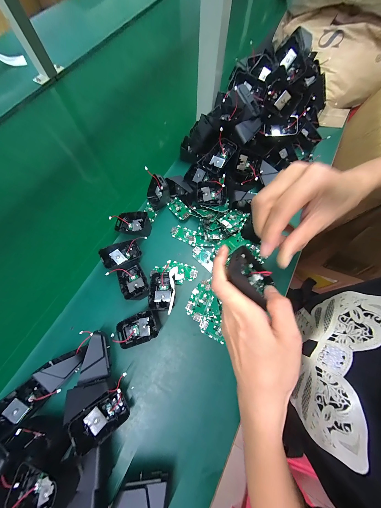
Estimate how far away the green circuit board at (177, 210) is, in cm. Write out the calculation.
Endpoints: (170, 200), (188, 218)
Physical size ~ 5.5 cm
Size in the image = sqrt((188 - 170)**2 + (218 - 200)**2) = 25 px
Focal length ~ 180 px
Distance = focal length * physical size / size in the image = 180 * 5.5 / 25 = 39.6 cm
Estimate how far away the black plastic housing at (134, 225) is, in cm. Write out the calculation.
Endpoints: (115, 225), (151, 225)
Physical size ~ 7.4 cm
Size in the image = 151 - 115 = 36 px
Distance = focal length * physical size / size in the image = 180 * 7.4 / 36 = 37.0 cm
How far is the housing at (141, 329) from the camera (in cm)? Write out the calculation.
Endpoints: (117, 336), (160, 321)
Physical size ~ 7.7 cm
Size in the image = sqrt((160 - 117)**2 + (336 - 321)**2) = 46 px
Distance = focal length * physical size / size in the image = 180 * 7.7 / 46 = 30.1 cm
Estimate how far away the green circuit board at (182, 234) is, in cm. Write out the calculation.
Endpoints: (170, 231), (196, 240)
Physical size ~ 5.6 cm
Size in the image = sqrt((196 - 170)**2 + (240 - 231)**2) = 28 px
Distance = focal length * physical size / size in the image = 180 * 5.6 / 28 = 36.0 cm
